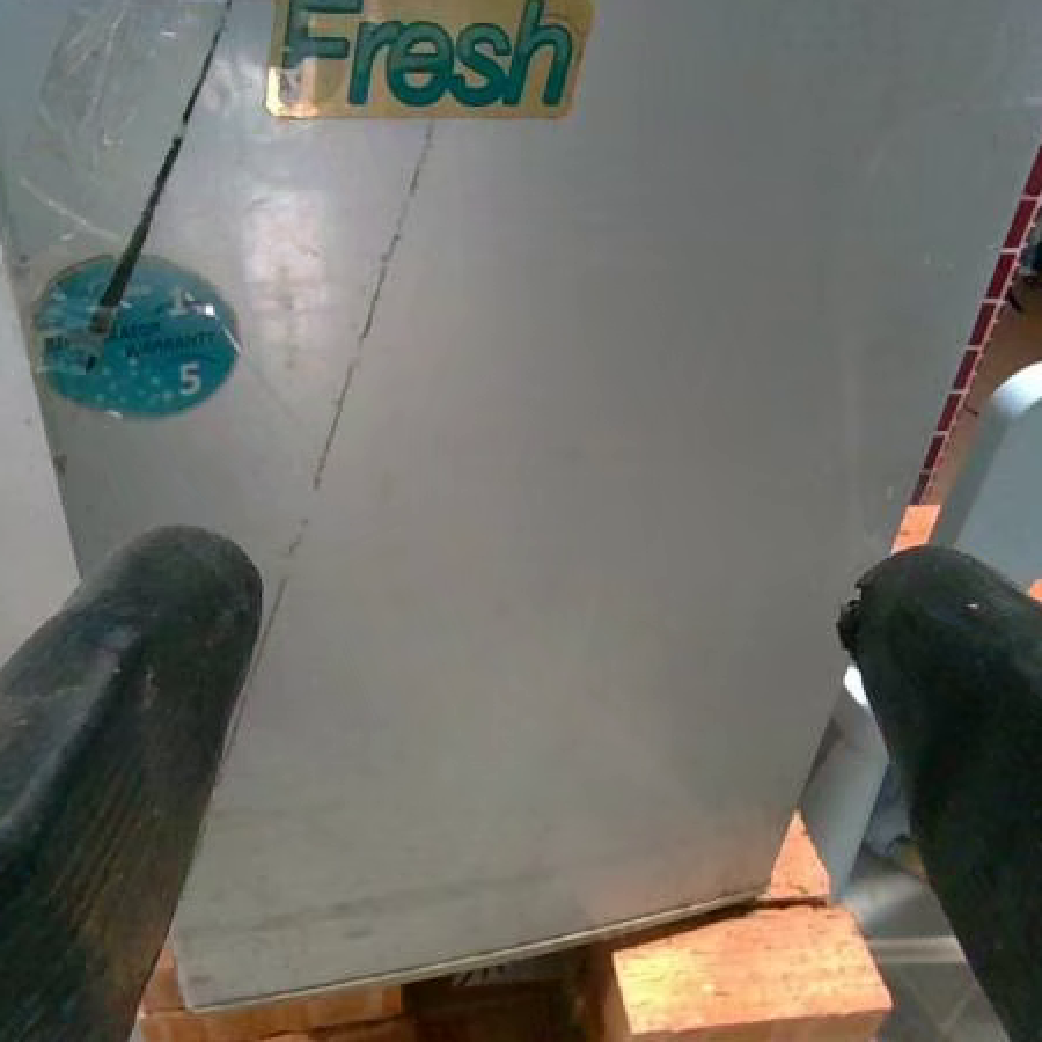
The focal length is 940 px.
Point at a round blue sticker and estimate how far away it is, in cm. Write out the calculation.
Location: (167, 350)
Opposite edges: (40, 336), (235, 336)
Apparent size = 235 - 40 = 195 px
Physical size ~ 7.2 cm
Depth = focal length * physical size / apparent size = 940 * 7.2 / 195 = 34.7 cm
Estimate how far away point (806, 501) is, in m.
0.492
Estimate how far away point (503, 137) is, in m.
0.346
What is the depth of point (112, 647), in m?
0.071
